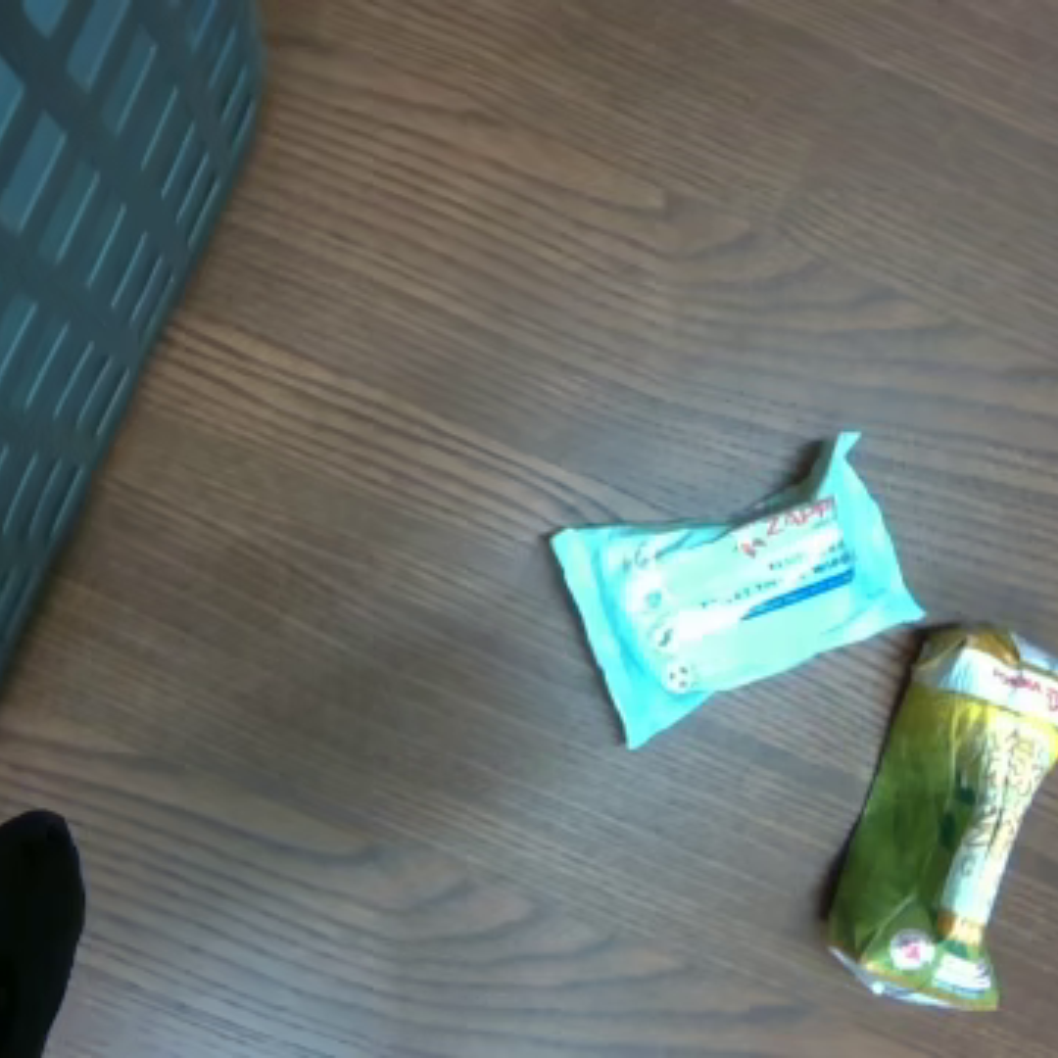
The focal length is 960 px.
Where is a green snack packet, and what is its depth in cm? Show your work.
Position in the image: (994, 700)
Endpoints: (902, 997), (1009, 633)
Span in pixels = sqrt((1009 - 902)^2 + (997 - 633)^2) = 379 px
True span ≈ 13.6 cm
Depth = focal length * true span / span in pixels = 960 * 13.6 / 379 = 34.4 cm
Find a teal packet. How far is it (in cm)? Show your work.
Position in the image: (715, 601)
Endpoints: (591, 642), (885, 531)
Span in pixels = sqrt((885 - 591)^2 + (642 - 531)^2) = 314 px
True span ≈ 12.3 cm
Depth = focal length * true span / span in pixels = 960 * 12.3 / 314 = 37.6 cm
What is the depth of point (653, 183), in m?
0.39
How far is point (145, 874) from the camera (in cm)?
35.5
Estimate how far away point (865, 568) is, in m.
0.36
